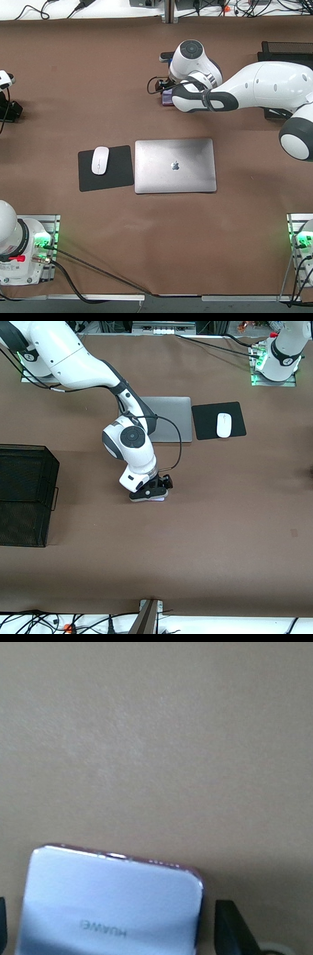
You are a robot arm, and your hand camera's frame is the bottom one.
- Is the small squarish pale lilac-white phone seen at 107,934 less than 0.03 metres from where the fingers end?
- Yes
